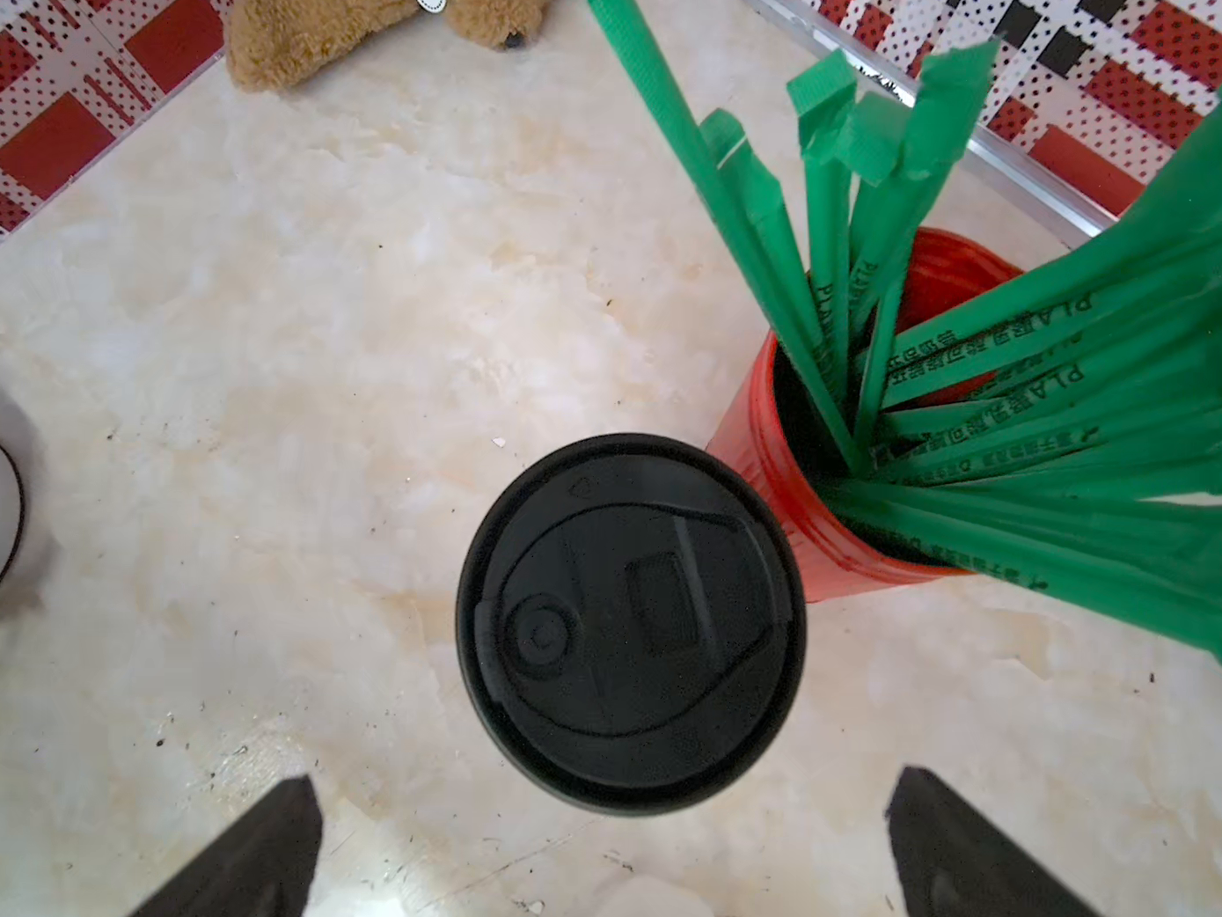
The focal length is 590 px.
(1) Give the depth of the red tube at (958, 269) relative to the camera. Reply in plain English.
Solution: Looking through the camera, the red tube at (958, 269) is about 20.3 cm away.
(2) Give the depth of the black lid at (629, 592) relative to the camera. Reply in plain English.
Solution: Looking through the camera, the black lid at (629, 592) is about 14.0 cm away.
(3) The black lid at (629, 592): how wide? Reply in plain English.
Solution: The span of the black lid at (629, 592) from edge to edge is 8.2 cm.
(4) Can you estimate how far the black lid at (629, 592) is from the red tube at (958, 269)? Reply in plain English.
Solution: The estimated distance from the black lid at (629, 592) to the red tube at (958, 269) is 16.1 cm.
